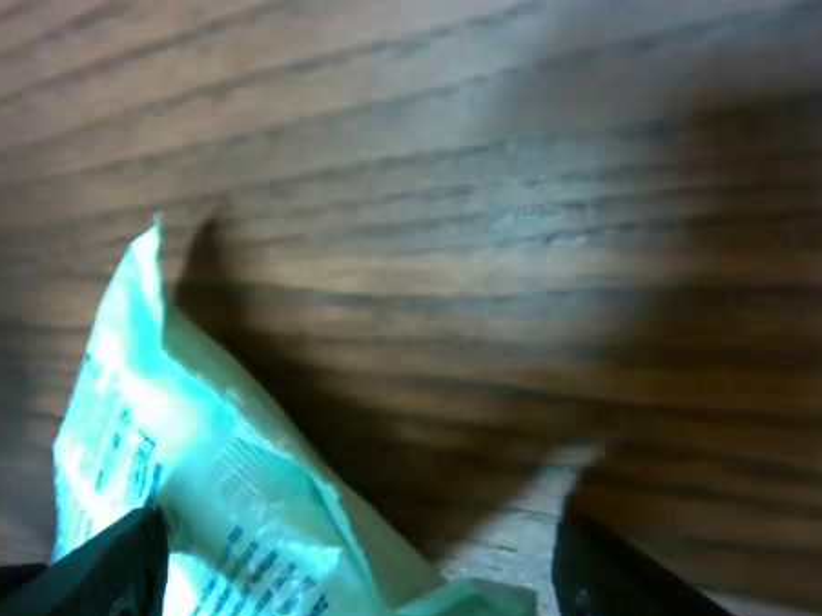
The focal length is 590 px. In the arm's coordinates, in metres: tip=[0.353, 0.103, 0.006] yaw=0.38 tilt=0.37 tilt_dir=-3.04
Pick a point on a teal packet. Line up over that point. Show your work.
Teal packet: at (301, 582)
Going straight down, the gripper lands at: (365, 543)
Offset right in the image ≈ -0.005 m
Offset up in the image ≈ 0.002 m
Image right, in the arm's axes = (cos(yaw), sin(yaw)) = (cos(0.38), sin(0.38)) = (0.929, 0.371)
Image up, in the arm's axes = (-sin(yaw), cos(yaw)) = (-0.371, 0.929)
Move = offset right · image right + offset up · image up = -0.005 · (0.929, 0.371) + 0.002 · (-0.371, 0.929) = (-0.005, 0.000) m
New position = tip + move = (0.353, 0.103) + (-0.005, 0.000) = (0.348, 0.103) m
Length of the move = √((-0.005)² + 0.000²) = 0.005 m
Lined up before moving (within 0.02 m)? 0.005 < 0.02, so yes
